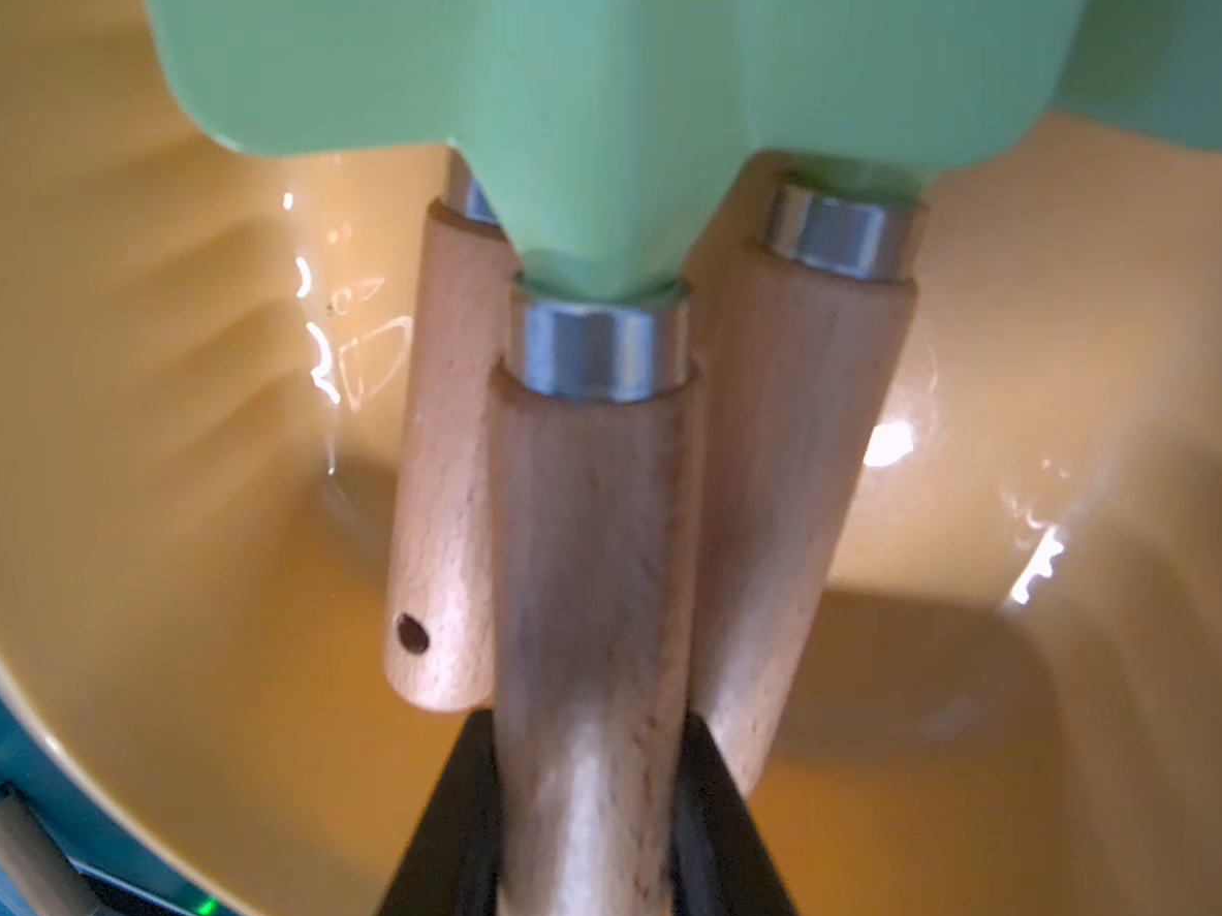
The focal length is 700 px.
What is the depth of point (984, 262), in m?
0.09
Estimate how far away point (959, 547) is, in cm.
11.1
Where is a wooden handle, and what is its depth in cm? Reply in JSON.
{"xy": [561, 636], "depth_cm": 6.6}
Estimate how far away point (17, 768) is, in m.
0.37
